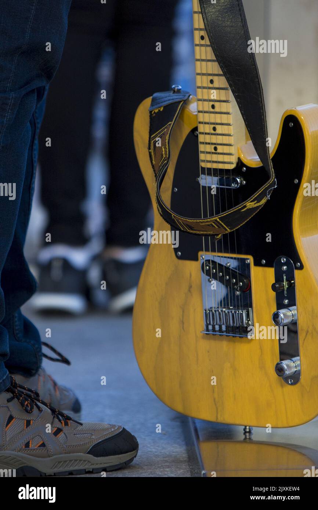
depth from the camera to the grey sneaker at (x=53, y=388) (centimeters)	128.9
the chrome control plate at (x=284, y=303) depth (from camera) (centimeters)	111.8
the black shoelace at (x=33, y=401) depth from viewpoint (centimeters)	113.1
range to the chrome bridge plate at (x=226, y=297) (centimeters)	117.2
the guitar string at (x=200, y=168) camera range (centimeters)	118.4
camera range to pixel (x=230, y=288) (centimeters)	116.6
